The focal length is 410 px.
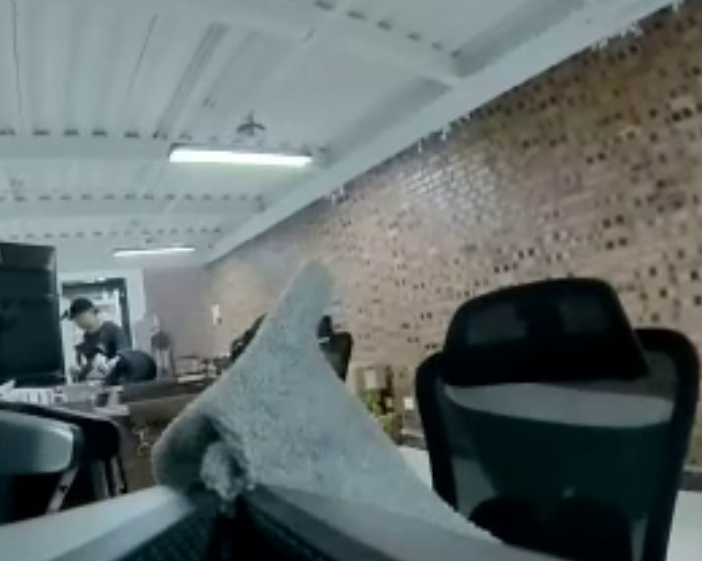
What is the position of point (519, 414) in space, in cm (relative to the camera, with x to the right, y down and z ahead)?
(31.2, 23.7, 73.2)

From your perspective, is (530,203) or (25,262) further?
(530,203)

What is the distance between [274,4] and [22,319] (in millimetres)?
1943

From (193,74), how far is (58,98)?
35.94 inches

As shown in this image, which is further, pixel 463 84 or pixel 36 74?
pixel 463 84

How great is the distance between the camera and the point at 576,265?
7.824 feet

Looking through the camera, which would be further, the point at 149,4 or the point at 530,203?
the point at 530,203

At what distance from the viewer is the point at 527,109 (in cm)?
251.9

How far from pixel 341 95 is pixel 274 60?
0.73 metres

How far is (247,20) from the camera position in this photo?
5.838ft

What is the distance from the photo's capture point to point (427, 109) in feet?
9.95

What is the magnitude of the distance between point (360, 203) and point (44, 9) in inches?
112.52

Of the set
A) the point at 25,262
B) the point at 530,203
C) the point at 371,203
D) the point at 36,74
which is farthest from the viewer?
the point at 371,203

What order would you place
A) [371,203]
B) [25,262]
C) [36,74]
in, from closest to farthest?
1. [25,262]
2. [36,74]
3. [371,203]

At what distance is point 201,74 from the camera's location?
2307 millimetres

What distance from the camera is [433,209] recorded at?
312.6cm

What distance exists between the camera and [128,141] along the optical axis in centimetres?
274.7

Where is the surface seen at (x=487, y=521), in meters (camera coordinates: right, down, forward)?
(0.273, 0.444, 0.715)

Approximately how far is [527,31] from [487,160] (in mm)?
880

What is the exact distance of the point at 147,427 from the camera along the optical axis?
2.249ft

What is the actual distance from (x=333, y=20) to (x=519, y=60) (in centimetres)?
123.5

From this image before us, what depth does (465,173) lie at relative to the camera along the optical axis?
290.5 cm

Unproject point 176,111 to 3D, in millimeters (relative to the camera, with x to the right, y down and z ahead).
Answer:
(-1212, -1249, 2634)
